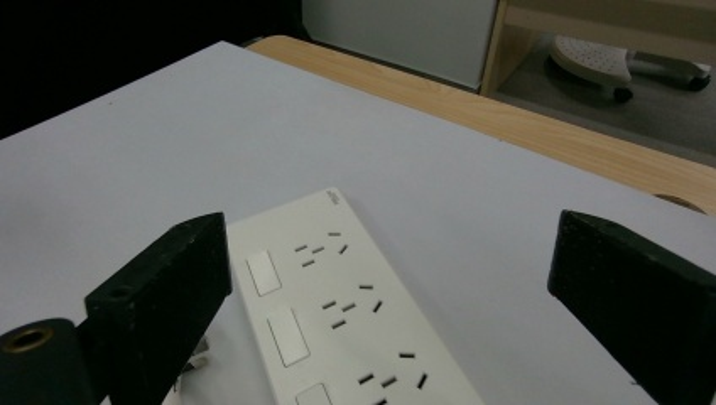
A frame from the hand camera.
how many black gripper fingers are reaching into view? Two black gripper fingers are in view.
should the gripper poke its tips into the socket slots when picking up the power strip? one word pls No
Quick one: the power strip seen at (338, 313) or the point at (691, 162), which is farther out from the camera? The point at (691, 162)
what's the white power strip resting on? It's resting on the white tabletop.
